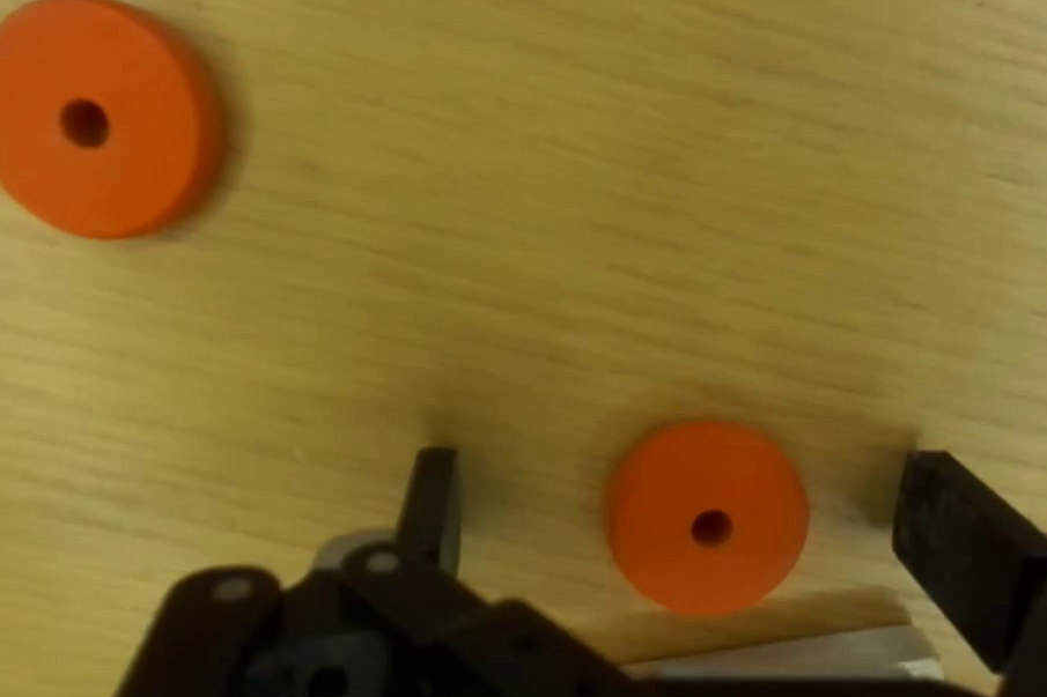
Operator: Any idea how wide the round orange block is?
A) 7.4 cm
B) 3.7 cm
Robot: B
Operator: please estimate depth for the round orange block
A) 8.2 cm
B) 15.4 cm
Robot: B
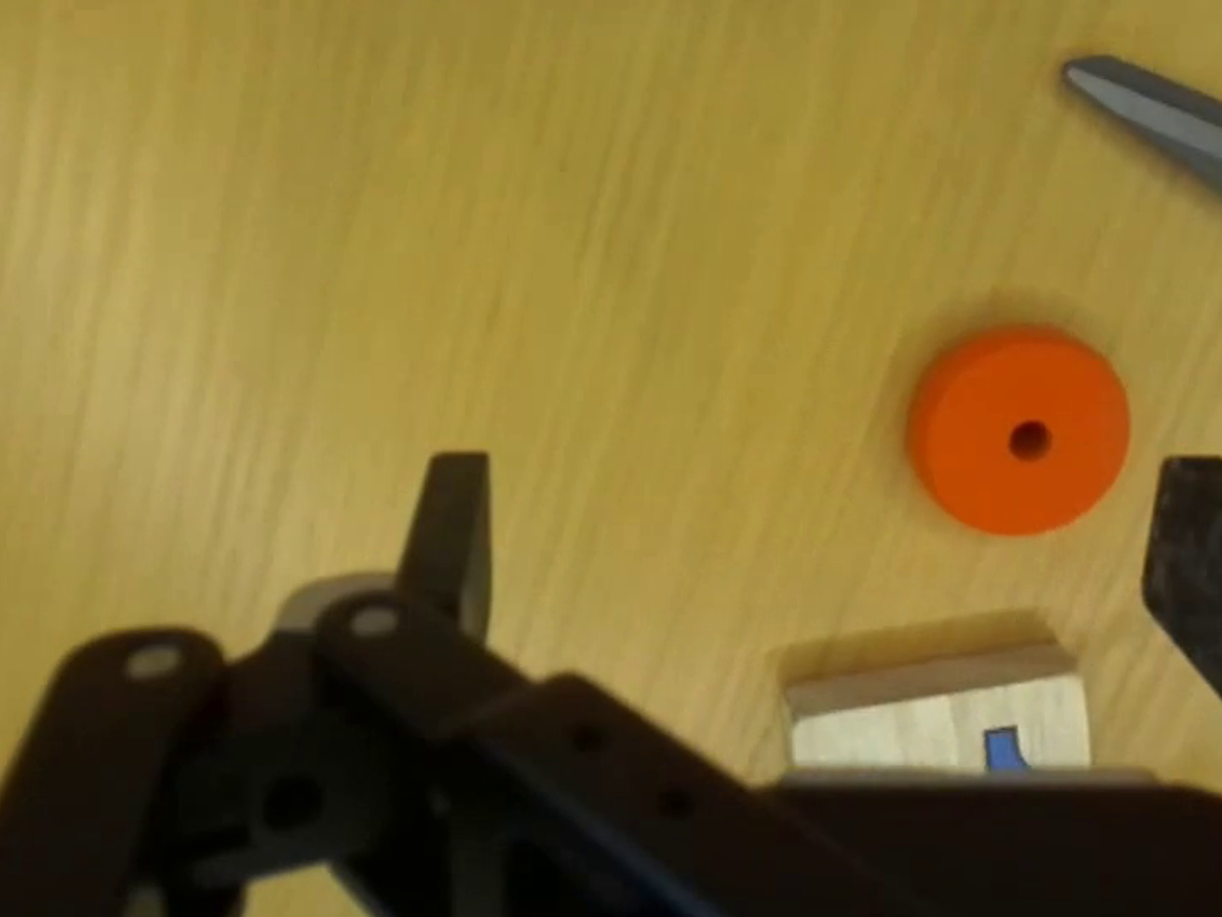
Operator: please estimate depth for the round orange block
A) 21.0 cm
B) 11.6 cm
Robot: A
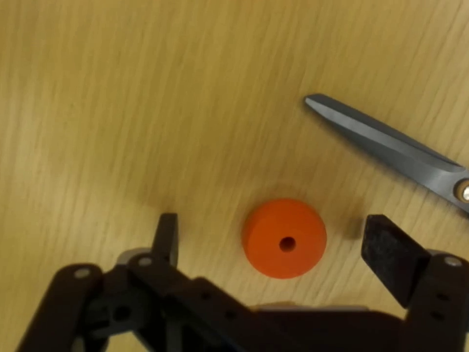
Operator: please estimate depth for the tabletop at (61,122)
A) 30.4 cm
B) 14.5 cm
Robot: B
